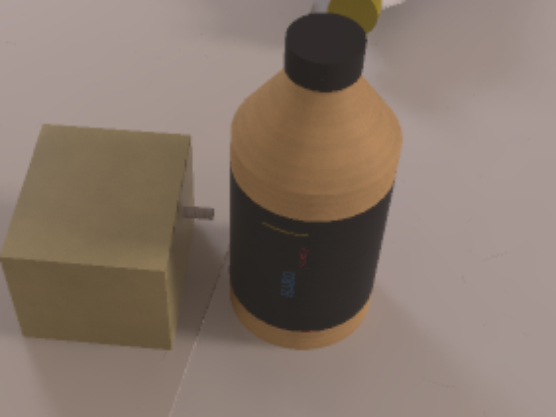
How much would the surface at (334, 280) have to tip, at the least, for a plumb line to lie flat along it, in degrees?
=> 0
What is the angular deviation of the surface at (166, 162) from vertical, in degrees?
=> 90
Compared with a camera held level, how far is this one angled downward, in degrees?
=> 47
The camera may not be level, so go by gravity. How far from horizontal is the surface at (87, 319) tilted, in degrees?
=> 90
